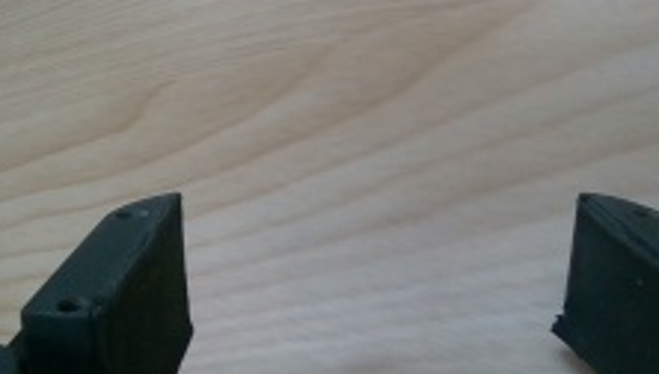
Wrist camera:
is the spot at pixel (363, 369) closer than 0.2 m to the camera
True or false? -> true
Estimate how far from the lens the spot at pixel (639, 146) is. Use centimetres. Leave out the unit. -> 11.9
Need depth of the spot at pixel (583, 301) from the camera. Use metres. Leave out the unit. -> 0.087
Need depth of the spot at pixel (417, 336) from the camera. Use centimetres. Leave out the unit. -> 12.0
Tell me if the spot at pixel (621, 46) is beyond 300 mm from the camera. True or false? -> false
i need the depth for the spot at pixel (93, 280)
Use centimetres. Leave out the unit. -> 7.4
